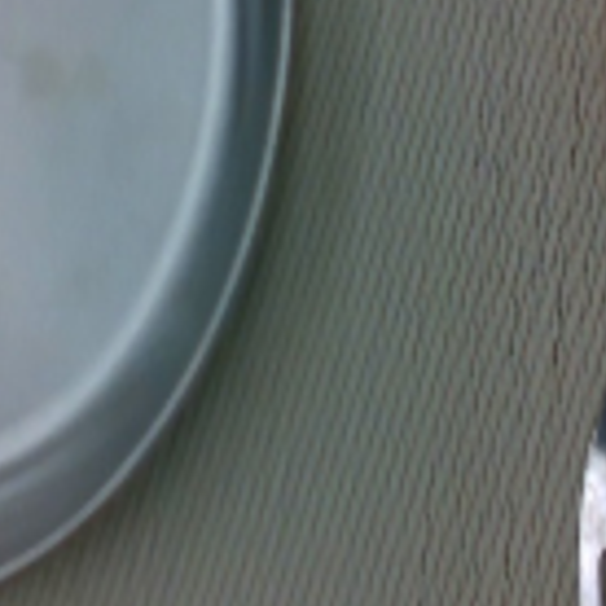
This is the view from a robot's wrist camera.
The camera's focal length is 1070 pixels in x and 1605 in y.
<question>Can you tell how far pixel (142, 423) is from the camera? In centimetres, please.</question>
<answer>around 20.9 centimetres</answer>
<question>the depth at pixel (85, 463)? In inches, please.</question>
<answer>around 8.3 inches</answer>
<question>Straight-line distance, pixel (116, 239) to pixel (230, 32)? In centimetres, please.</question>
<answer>around 3.6 centimetres</answer>
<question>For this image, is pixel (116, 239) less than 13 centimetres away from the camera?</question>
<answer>no</answer>
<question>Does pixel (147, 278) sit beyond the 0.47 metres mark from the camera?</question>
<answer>no</answer>
